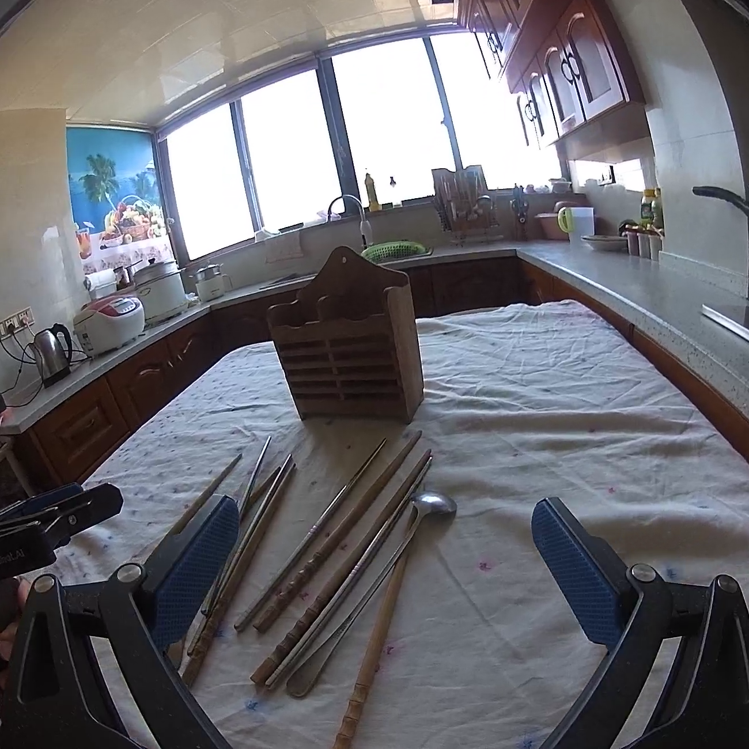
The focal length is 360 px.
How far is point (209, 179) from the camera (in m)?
1.92
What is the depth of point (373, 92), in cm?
156.1
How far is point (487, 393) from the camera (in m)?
0.39
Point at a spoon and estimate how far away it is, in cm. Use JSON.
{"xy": [428, 503], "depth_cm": 24.6}
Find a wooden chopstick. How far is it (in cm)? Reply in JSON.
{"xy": [333, 542], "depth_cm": 23.6}
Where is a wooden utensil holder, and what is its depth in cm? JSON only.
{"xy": [345, 341], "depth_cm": 34.9}
